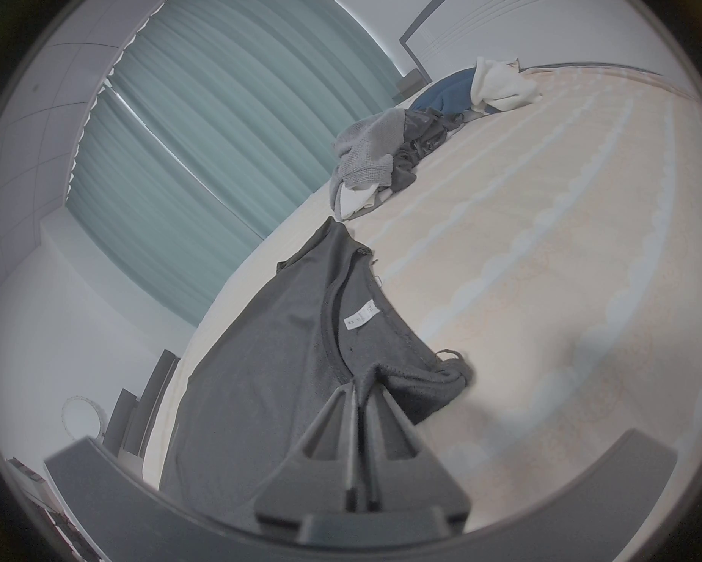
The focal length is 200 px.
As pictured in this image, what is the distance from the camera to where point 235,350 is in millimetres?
314

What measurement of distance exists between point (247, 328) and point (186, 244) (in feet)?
6.38

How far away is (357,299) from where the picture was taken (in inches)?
7.34

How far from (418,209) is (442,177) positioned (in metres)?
0.07

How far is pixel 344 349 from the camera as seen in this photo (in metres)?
0.16

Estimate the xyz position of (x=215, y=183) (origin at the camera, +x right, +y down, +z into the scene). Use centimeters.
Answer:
(-111.4, -80.1, 131.9)

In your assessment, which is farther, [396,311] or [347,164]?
[347,164]

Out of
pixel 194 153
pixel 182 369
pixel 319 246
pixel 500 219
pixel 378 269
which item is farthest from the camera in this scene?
pixel 194 153

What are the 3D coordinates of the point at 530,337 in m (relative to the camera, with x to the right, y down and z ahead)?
(0.092, 0.029, 0.076)

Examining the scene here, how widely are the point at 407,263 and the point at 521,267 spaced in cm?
9.7

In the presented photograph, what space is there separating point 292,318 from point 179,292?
2.53 m

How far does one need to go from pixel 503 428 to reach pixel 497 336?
0.157 feet

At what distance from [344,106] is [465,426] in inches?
67.75

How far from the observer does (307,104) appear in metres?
1.10

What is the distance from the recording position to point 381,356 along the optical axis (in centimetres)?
13.4

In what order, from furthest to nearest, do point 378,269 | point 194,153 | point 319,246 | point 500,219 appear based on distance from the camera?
1. point 194,153
2. point 319,246
3. point 378,269
4. point 500,219

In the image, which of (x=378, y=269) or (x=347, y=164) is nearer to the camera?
(x=378, y=269)

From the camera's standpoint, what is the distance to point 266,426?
153 mm

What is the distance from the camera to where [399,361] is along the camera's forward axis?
0.402 ft

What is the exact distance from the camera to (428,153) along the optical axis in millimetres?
335

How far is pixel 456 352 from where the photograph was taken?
0.331 feet

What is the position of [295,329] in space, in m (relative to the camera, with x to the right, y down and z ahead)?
(-0.065, 0.057, 0.222)

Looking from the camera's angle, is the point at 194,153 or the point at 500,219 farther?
the point at 194,153
